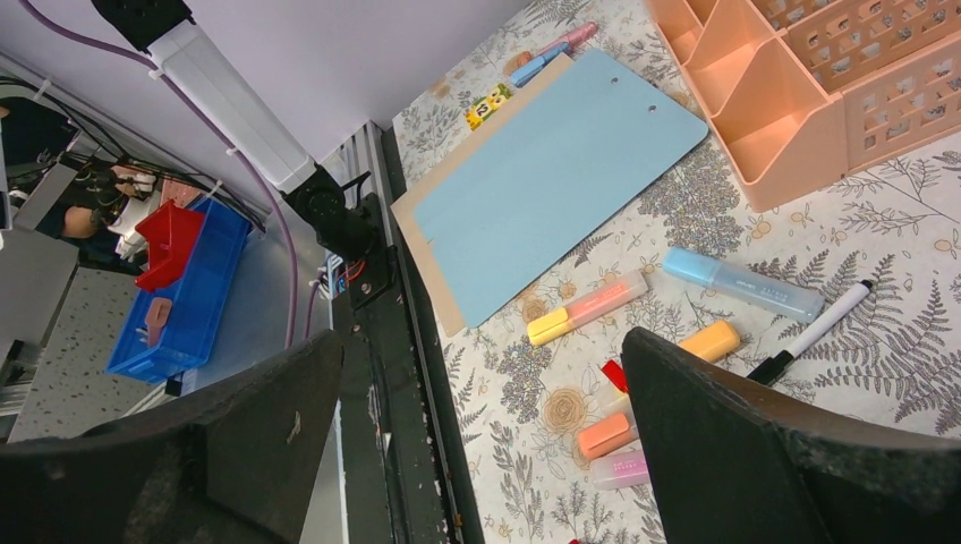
### From the wrist camera view, is the leaf-printed cloth at <895, 193> on the gripper's left side?
A. No
B. Yes
A.

### How far must the end effector move forward until its tips are level with the leaf-printed cloth at <895, 193>?
A. 0.100 m
B. 0.190 m
B.

